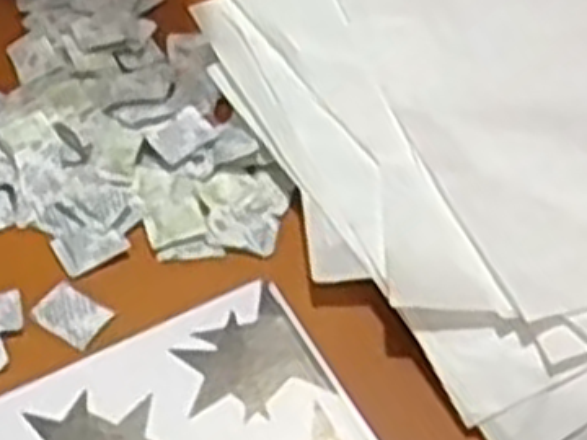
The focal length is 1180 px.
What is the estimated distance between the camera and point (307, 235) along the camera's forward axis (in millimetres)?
683

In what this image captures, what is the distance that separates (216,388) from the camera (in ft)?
1.72

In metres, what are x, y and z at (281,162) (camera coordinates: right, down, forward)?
(-0.007, -0.034, 0.704)

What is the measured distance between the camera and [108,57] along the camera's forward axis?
0.76 m

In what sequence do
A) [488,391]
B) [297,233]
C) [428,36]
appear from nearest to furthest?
[488,391] < [297,233] < [428,36]

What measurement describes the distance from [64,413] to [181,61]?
1.049 ft

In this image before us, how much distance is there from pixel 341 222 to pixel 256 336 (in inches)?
5.84

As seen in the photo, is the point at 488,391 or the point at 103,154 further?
the point at 103,154

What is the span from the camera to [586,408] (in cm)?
61.9

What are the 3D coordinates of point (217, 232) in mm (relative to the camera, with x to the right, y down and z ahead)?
(-45, 7, 693)

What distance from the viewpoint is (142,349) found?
0.54 metres

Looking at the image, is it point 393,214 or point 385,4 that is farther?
point 385,4

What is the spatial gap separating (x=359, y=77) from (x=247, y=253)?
13.6cm

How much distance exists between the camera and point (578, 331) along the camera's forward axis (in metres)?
0.62

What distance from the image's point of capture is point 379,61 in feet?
2.44

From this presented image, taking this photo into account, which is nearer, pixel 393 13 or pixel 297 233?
pixel 297 233

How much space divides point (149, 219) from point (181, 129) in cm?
6.4

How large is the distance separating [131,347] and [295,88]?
0.24 meters

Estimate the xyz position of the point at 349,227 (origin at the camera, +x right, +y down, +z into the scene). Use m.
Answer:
(0.031, 0.004, 0.668)

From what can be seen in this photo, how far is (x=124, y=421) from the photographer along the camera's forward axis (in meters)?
0.52

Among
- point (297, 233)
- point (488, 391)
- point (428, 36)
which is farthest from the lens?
point (428, 36)

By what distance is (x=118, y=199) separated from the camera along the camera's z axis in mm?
689

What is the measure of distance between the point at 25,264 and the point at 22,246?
0.042 ft
